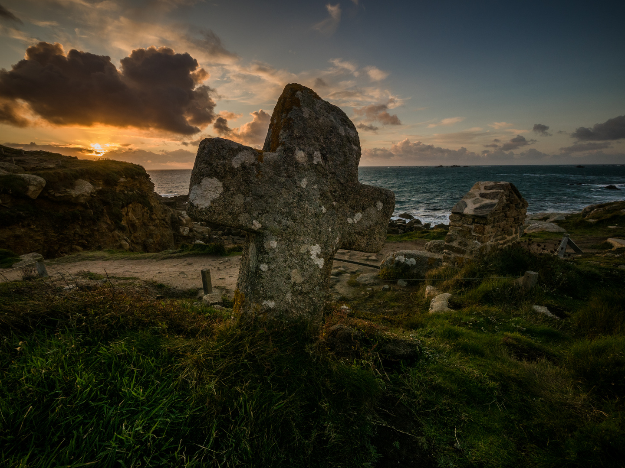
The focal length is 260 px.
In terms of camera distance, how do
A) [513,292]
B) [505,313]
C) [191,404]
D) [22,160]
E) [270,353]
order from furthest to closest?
[22,160]
[513,292]
[505,313]
[270,353]
[191,404]

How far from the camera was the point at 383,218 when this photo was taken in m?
3.46

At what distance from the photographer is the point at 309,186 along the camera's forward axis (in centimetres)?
295

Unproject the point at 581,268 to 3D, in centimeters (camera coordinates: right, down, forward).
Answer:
(715, 93, 687)

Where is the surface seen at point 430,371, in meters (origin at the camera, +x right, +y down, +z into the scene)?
(1.29, 1.50, 2.83)

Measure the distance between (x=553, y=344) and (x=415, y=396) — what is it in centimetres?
308

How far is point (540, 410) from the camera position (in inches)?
93.5

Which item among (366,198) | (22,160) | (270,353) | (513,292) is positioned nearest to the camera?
(270,353)

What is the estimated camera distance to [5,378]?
5.33 ft

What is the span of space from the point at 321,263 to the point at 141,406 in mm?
1968

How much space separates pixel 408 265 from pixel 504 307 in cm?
318

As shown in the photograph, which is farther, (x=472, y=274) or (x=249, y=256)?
(x=472, y=274)

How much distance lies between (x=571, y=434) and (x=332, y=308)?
2.74 metres

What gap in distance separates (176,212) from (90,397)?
74.6 ft

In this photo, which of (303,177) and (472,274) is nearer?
(303,177)

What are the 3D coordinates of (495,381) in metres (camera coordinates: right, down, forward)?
(2.00, 1.61, 2.82)

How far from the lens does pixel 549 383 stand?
2672mm

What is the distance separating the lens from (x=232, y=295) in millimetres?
6914

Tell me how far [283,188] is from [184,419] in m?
2.12

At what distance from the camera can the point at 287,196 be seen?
9.36 feet

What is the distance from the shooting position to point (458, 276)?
266 inches

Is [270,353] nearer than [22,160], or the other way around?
[270,353]

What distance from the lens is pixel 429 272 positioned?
25.5ft
